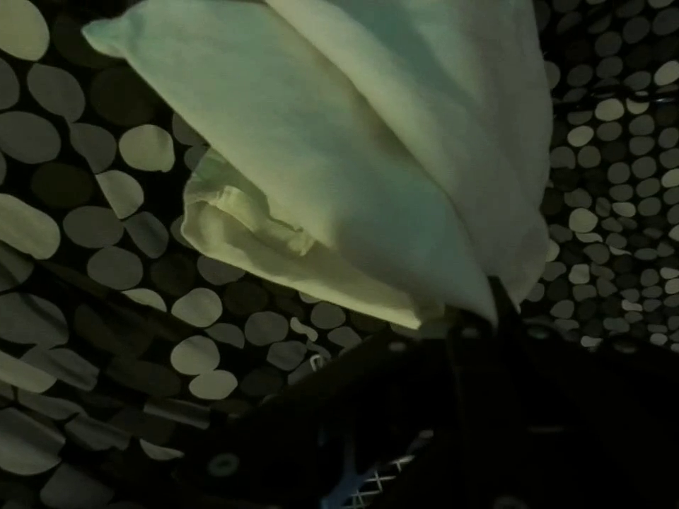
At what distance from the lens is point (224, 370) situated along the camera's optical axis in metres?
0.68

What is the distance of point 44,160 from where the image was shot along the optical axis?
1.683 ft

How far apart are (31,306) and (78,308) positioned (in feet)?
0.15

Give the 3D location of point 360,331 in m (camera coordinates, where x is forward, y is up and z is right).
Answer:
(0.656, -0.097, 0.027)

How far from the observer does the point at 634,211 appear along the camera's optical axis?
21.45 inches

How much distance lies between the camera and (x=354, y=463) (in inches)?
4.38

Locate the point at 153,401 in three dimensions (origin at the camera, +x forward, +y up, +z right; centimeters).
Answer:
(69.3, -19.1, -23.9)

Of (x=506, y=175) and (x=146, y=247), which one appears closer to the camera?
(x=506, y=175)

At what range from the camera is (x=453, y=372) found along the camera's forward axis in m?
0.10

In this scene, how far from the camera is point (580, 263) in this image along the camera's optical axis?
591 millimetres

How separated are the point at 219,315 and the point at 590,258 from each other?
0.45 meters

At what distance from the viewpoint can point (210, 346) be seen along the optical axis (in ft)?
2.15

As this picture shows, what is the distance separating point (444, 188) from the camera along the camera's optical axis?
0.16m

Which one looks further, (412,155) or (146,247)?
(146,247)

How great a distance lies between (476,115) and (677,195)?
0.49m

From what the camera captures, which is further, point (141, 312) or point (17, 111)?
point (141, 312)

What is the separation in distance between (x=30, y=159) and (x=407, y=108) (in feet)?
1.56

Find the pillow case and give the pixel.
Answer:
[346, 135]
